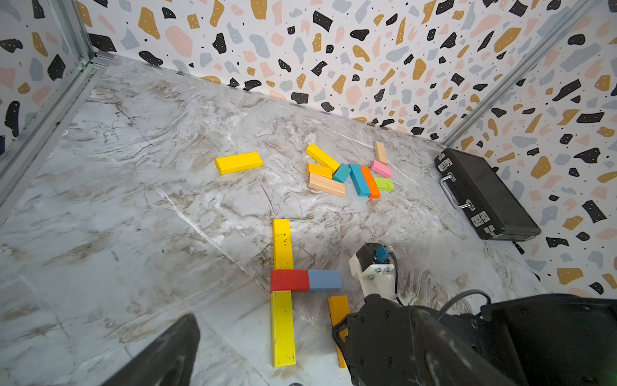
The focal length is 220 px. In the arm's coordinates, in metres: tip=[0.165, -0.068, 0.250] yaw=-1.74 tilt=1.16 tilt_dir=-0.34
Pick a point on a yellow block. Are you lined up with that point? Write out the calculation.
Yellow block: pixel (283, 342)
Going straight down, the gripper lands at: (235, 360)
Gap right in the image ~ 0.058 m
Gap up in the image ~ 0.020 m
Image right, in the arm's axes = (cos(yaw), sin(yaw)) = (cos(-1.74), sin(-1.74)) = (-0.168, -0.986)
Image up, in the arm's axes = (-sin(yaw), cos(yaw)) = (0.986, -0.168)
Move = gap right * image right + gap up * image up = 0.058 * (-0.168, -0.986) + 0.020 * (0.986, -0.168) = (0.010, -0.061) m
Target = tip + move = (0.165, -0.068) + (0.010, -0.061) = (0.175, -0.129) m
Length of the move = sqrt(0.010**2 + (-0.061)**2) = 0.062 m
Lined up (within 0.02 m)? 0.062 >= 0.02, so no
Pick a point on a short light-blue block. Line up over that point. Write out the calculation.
Short light-blue block: pixel (324, 280)
Going straight down, the gripper lands at: (235, 360)
Gap right in the image ~ 0.122 m
Gap up in the image ~ 0.105 m
Image right, in the arm's axes = (cos(yaw), sin(yaw)) = (cos(-1.74), sin(-1.74)) = (-0.168, -0.986)
Image up, in the arm's axes = (-sin(yaw), cos(yaw)) = (0.986, -0.168)
Move = gap right * image right + gap up * image up = 0.122 * (-0.168, -0.986) + 0.105 * (0.986, -0.168) = (0.083, -0.138) m
Target = tip + move = (0.165, -0.068) + (0.083, -0.138) = (0.248, -0.206) m
Length of the move = sqrt(0.083**2 + (-0.138)**2) = 0.161 m
Lined up already (within 0.02 m)? 0.161 >= 0.02, so no
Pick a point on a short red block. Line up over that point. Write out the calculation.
Short red block: pixel (286, 279)
Going straight down, the gripper lands at: (235, 360)
Gap right in the image ~ 0.056 m
Gap up in the image ~ 0.099 m
Image right, in the arm's axes = (cos(yaw), sin(yaw)) = (cos(-1.74), sin(-1.74)) = (-0.168, -0.986)
Image up, in the arm's axes = (-sin(yaw), cos(yaw)) = (0.986, -0.168)
Move = gap right * image right + gap up * image up = 0.056 * (-0.168, -0.986) + 0.099 * (0.986, -0.168) = (0.088, -0.072) m
Target = tip + move = (0.165, -0.068) + (0.088, -0.072) = (0.253, -0.140) m
Length of the move = sqrt(0.088**2 + (-0.072)**2) = 0.114 m
Lined up already (within 0.02 m)? 0.114 >= 0.02, so no
